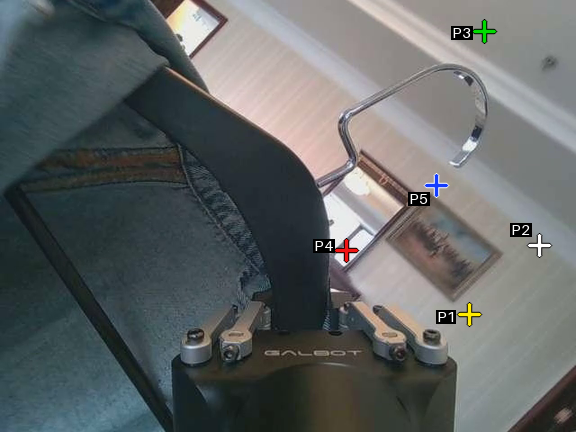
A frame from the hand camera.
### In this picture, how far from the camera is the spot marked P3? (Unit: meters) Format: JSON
{"estimate_m": 2.08}

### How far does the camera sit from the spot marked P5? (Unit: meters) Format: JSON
{"estimate_m": 3.18}

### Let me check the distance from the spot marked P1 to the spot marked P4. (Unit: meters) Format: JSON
{"estimate_m": 1.16}

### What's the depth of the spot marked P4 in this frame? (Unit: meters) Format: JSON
{"estimate_m": 3.24}

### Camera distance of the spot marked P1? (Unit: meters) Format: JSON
{"estimate_m": 2.95}

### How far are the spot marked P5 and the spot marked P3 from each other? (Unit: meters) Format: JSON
{"estimate_m": 1.39}

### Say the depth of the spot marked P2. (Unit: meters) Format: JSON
{"estimate_m": 2.92}

